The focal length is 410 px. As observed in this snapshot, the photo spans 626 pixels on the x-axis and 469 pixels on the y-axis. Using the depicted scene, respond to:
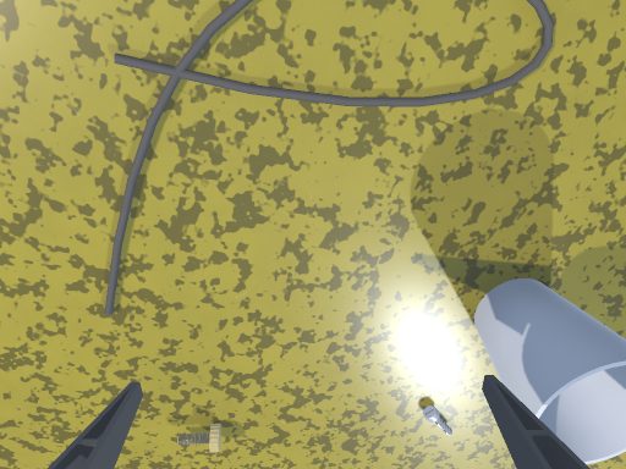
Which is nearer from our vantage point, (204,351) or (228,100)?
(228,100)

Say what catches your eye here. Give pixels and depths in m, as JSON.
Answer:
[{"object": "cup", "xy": [555, 357], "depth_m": 0.213}, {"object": "bolt", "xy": [203, 439], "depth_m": 0.302}]

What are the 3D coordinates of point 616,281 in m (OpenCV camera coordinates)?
(0.213, 0.033, 0.291)

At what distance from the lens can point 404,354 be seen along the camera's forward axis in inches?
11.86

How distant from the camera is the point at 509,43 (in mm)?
209

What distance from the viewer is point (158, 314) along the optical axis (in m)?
0.262

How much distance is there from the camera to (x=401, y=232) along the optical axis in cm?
25.4

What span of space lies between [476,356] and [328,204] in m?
0.171

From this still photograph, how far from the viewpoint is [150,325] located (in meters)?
0.266

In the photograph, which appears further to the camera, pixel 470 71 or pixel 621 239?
pixel 621 239

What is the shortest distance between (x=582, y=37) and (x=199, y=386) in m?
0.313

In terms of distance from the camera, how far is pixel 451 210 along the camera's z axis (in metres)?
0.250

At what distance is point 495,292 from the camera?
277 mm

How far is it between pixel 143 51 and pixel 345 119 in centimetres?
10.2

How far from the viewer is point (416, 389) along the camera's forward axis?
31.9 cm

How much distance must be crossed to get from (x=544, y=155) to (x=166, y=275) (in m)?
0.233

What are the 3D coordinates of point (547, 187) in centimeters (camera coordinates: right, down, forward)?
(14.1, -2.8, 25.0)

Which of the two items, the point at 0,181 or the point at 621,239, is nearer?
the point at 0,181
